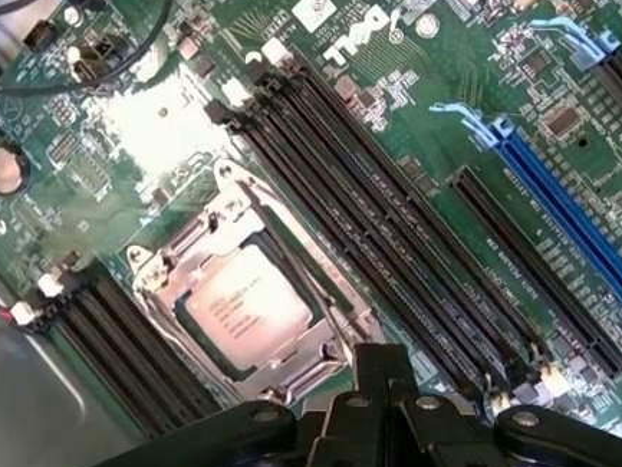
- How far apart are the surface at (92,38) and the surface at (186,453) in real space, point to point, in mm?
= 188
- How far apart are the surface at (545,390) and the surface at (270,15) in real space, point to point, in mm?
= 169
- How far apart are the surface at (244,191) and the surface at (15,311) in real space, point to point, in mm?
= 114
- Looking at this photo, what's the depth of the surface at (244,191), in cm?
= 21.8
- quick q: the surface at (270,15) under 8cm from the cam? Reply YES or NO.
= NO
